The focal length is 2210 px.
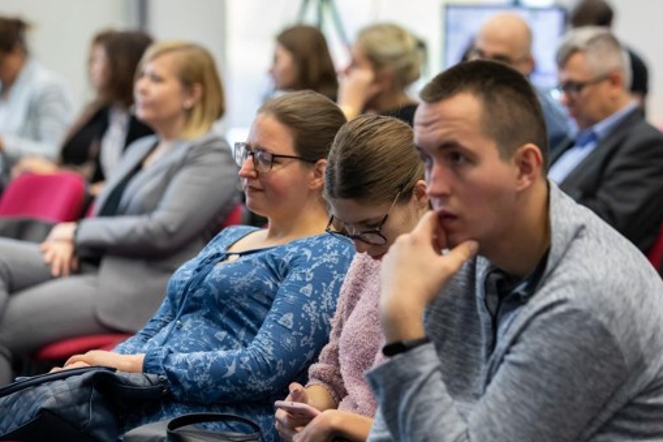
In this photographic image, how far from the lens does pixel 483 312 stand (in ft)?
10.0

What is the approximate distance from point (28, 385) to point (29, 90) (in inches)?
261

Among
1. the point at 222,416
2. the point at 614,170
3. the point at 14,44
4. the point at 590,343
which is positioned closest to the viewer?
the point at 590,343

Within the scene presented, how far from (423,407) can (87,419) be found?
146cm

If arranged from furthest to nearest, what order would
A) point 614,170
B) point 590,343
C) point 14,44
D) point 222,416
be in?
point 14,44, point 614,170, point 222,416, point 590,343

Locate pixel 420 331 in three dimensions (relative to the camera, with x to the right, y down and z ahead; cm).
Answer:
(12, 14, 287)

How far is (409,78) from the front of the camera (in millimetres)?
7829

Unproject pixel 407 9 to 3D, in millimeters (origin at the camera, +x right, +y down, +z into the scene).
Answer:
(484, -1353, 14153)

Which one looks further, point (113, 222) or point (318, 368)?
point (113, 222)

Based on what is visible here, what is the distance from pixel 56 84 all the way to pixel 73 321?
4244 mm

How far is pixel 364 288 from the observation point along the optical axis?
404 centimetres

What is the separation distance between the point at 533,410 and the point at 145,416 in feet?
5.87

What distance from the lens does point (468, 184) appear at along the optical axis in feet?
9.56

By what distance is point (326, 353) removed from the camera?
13.6 feet

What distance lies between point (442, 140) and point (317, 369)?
1265mm

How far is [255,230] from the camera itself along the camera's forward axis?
16.2 ft

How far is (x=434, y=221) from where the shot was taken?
2989 millimetres

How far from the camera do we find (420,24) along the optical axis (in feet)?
46.6

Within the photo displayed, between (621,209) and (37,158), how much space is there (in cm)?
432

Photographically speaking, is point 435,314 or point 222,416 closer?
point 435,314

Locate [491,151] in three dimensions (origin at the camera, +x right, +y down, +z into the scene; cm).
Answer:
(21, -9, 291)

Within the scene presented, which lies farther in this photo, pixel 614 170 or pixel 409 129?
pixel 614 170

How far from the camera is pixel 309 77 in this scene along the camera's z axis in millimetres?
8087
